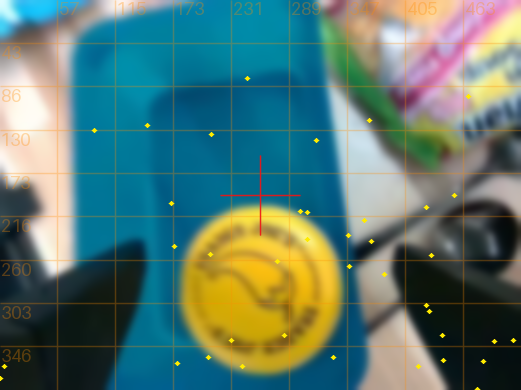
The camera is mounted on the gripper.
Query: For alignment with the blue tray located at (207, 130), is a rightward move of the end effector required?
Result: no
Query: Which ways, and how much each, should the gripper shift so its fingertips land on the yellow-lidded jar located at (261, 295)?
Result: Shift 4 mm left, 5 mm down and 13 mm back.
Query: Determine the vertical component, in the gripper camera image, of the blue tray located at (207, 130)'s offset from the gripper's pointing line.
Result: Looks like 14 mm up.
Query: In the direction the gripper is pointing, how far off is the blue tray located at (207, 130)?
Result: About 138 mm, forward only.
